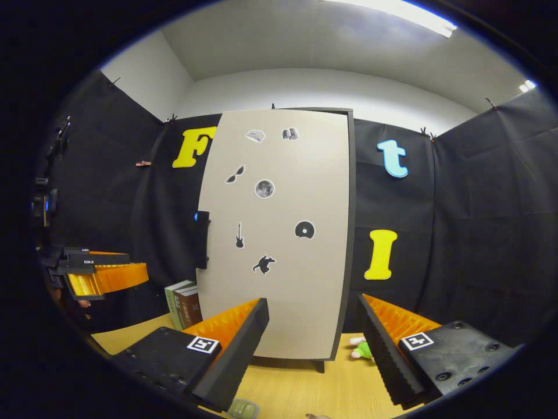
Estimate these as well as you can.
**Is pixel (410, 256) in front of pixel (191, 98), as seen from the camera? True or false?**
True

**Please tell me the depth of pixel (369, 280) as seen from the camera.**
Roughly 78.3 centimetres.

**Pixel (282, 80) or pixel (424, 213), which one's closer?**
Pretty sure it's pixel (424, 213).

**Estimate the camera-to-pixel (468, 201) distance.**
It's about 50.7 centimetres away.

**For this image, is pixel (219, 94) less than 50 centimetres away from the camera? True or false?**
False

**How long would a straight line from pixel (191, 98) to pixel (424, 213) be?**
184.5 centimetres or so.

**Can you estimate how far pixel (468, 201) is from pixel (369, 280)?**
They're about 65.7 centimetres apart.

